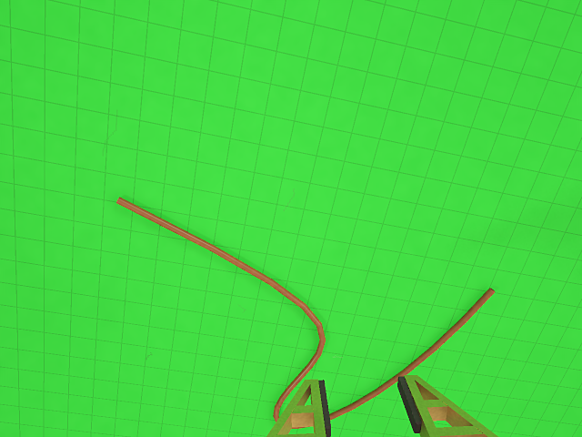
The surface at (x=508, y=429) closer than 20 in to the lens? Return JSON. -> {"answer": true}
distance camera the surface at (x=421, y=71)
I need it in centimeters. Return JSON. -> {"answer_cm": 16.7}
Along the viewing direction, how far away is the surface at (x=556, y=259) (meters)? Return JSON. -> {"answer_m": 0.200}
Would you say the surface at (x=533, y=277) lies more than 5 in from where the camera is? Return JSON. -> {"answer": true}
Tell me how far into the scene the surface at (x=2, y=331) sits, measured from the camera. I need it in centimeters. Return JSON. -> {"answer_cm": 20.1}
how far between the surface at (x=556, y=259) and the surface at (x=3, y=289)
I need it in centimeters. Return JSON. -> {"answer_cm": 26.3}
